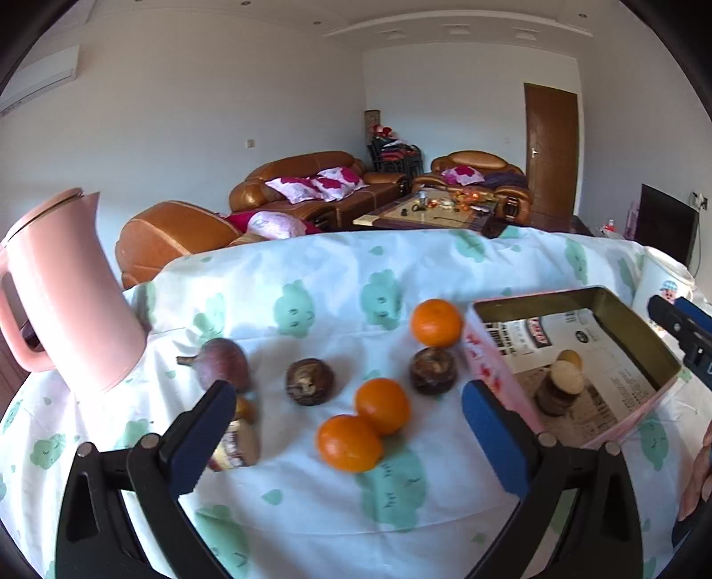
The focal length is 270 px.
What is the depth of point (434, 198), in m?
1.981
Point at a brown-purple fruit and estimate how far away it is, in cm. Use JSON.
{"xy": [221, 358], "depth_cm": 18.6}
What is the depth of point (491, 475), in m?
0.129
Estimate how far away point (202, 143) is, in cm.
187.9
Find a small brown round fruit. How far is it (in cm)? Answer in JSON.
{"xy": [310, 377], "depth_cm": 19.2}
